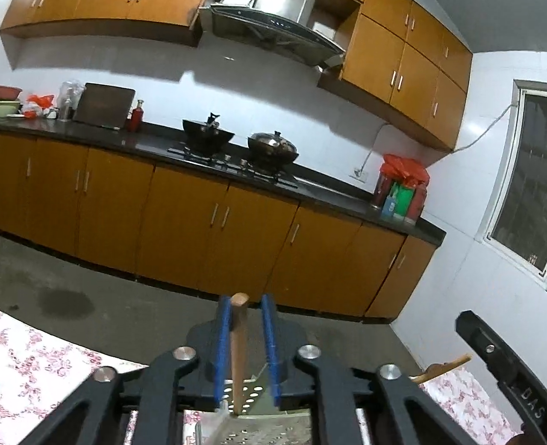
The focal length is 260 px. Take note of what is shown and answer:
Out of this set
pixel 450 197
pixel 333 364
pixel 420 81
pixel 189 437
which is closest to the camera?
pixel 333 364

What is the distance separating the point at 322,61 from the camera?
1527mm

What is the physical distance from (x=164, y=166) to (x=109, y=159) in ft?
0.990

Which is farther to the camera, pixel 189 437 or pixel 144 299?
pixel 144 299

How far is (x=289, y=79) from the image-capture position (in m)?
1.698

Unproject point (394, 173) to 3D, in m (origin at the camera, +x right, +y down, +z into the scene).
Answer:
(0.960, -0.393, 1.904)

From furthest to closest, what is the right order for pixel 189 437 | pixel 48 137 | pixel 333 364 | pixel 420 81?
pixel 420 81, pixel 48 137, pixel 189 437, pixel 333 364

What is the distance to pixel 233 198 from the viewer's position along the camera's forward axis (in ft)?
4.331

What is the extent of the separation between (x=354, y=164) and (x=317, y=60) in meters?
0.846

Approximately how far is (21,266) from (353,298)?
216.7cm

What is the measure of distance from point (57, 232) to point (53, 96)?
1.136m

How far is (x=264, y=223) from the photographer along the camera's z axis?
4.586 feet

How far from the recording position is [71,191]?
1109 millimetres

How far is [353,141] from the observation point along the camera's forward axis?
6.376 feet

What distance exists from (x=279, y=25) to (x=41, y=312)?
1936 mm

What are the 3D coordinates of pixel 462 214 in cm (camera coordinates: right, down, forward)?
(139.7, -7.9, 157.3)

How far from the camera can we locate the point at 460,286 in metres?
1.445

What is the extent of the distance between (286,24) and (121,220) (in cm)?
140.8

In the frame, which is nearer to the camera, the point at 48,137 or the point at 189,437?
the point at 189,437

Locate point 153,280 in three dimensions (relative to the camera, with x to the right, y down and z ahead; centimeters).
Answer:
(-71.3, 34.7, 143.5)

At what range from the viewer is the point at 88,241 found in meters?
1.227

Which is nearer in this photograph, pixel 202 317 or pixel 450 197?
pixel 202 317

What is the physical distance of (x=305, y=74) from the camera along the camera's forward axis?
1.703 m
